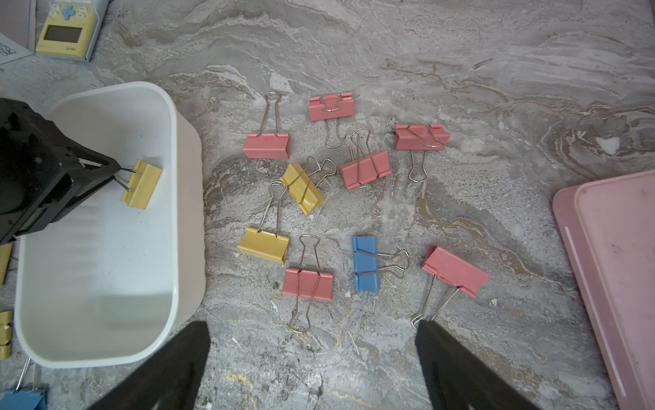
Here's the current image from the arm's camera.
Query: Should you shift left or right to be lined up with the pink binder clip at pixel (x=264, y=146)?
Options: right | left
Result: left
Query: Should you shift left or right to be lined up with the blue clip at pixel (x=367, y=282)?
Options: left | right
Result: right
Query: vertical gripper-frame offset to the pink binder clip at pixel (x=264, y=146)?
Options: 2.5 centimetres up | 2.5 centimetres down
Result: 2.5 centimetres up
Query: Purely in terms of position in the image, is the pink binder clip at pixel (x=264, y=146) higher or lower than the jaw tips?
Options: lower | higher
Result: higher
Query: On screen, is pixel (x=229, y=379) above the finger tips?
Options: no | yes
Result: no
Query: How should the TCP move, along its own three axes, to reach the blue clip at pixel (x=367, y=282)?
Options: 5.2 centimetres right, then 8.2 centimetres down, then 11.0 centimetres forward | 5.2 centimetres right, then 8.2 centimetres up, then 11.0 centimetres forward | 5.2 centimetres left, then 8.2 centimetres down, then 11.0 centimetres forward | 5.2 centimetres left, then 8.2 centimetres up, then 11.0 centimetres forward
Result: 5.2 centimetres right, then 8.2 centimetres down, then 11.0 centimetres forward
